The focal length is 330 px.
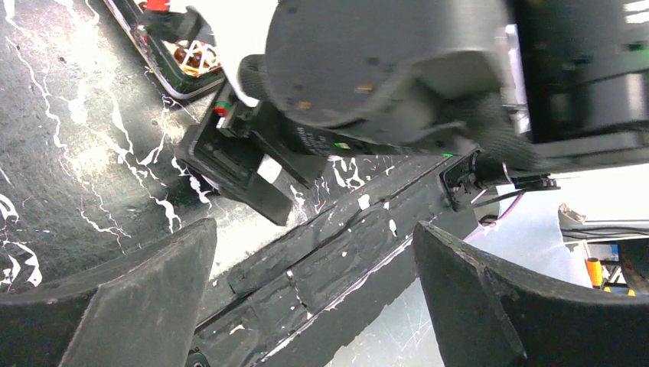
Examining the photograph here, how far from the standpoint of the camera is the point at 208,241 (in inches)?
5.47

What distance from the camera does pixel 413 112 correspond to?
0.11 meters

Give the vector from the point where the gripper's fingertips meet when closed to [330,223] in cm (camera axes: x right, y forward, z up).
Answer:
(1.7, 25.8, -2.8)

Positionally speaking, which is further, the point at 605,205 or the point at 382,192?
the point at 605,205

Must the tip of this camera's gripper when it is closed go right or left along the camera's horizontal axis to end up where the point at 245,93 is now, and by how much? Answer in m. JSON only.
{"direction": "left", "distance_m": 0.036}

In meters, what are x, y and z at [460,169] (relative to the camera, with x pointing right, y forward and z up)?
(0.236, 0.549, 0.029)

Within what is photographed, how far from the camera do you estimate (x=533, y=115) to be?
0.13m

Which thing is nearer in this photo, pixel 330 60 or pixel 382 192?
pixel 330 60

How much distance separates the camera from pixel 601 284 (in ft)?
2.62

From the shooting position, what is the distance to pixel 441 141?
5.83 inches

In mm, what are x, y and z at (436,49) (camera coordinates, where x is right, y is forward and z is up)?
(28, 78, 33)

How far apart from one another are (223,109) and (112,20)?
204 mm

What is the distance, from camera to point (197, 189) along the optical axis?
320 mm

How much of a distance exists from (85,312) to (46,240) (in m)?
0.25

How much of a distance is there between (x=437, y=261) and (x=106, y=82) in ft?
1.01

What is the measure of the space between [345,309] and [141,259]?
1.106ft

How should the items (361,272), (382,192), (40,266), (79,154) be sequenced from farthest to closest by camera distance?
(382,192), (361,272), (79,154), (40,266)

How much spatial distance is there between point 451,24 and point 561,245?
33.44 inches

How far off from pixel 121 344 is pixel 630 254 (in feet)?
5.91

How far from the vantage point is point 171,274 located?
10.5cm

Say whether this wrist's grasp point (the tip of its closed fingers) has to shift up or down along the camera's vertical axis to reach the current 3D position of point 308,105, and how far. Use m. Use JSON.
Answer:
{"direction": "up", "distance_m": 0.042}

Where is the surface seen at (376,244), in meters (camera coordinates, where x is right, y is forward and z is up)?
(0.077, 0.440, -0.077)

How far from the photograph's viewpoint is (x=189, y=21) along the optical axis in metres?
0.15

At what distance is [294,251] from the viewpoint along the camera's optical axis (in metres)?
0.38

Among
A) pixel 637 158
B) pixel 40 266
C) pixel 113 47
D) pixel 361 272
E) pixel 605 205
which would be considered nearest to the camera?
pixel 637 158

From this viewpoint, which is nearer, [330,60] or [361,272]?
[330,60]

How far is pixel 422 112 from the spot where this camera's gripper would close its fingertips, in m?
0.07
